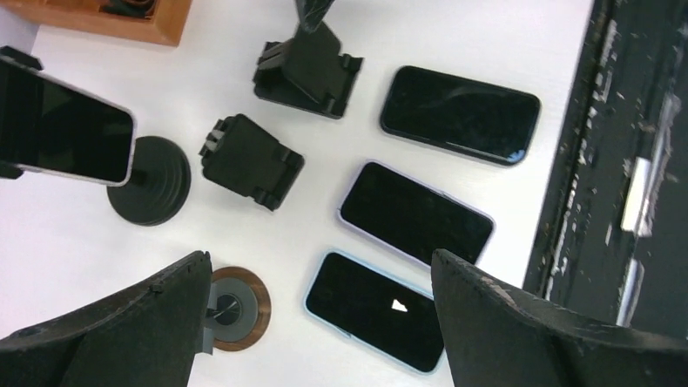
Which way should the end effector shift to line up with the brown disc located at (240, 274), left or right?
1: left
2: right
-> 1: left
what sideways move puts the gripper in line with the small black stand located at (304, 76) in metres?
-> left 0.016 m
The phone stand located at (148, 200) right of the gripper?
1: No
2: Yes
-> 1: No
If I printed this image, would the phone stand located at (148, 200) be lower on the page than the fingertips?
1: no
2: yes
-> 1: no
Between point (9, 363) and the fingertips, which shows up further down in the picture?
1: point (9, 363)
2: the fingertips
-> 1: point (9, 363)
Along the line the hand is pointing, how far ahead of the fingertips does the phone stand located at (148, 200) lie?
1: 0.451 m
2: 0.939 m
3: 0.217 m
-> 3: 0.217 m
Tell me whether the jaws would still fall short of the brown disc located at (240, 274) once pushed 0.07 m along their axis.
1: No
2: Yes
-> 2: Yes
